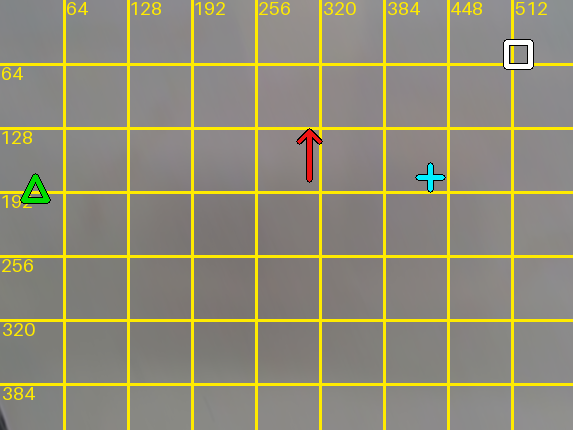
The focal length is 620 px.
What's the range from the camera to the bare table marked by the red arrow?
335 mm.

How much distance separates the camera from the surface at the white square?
358 mm.

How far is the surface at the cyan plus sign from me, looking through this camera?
318 mm.

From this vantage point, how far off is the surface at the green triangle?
322 mm.

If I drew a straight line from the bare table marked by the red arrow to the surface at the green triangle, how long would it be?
147 mm.

